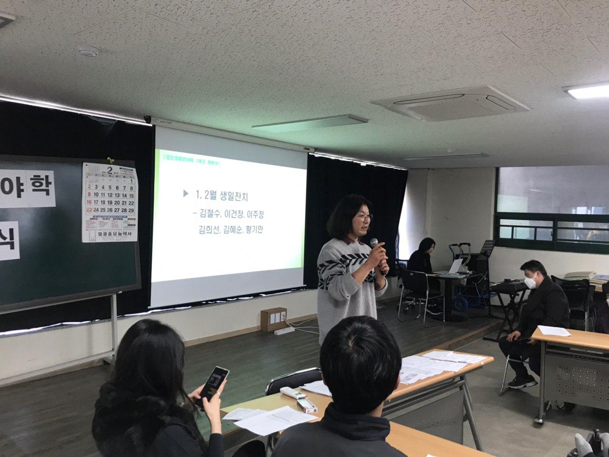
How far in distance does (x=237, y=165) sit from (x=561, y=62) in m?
3.64

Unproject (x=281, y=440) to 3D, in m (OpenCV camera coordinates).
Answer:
(-0.06, 0.55, 1.17)

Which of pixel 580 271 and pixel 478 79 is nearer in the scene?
pixel 478 79

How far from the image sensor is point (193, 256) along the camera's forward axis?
503 cm

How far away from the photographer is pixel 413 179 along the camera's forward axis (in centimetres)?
886

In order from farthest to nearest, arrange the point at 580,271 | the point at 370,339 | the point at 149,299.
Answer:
the point at 580,271
the point at 149,299
the point at 370,339

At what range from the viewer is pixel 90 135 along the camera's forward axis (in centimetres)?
428

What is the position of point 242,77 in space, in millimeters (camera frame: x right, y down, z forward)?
(-419, -1018, 3058)

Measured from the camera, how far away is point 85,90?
3.51 m

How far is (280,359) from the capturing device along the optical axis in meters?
4.78

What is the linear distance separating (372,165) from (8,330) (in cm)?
586

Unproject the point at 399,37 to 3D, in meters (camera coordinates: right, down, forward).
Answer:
(0.48, -0.96, 2.29)

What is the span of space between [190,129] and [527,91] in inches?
128

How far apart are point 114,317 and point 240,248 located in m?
1.72

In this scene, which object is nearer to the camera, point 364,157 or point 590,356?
point 590,356

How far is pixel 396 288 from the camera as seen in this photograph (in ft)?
27.9

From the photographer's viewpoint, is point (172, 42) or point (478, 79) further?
point (478, 79)

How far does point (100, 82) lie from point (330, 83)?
1663 mm

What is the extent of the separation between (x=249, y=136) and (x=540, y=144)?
135 inches

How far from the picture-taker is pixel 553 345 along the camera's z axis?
3.71 metres

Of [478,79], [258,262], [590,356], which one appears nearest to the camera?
[478,79]

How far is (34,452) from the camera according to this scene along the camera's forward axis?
283 cm

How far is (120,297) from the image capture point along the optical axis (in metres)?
4.54
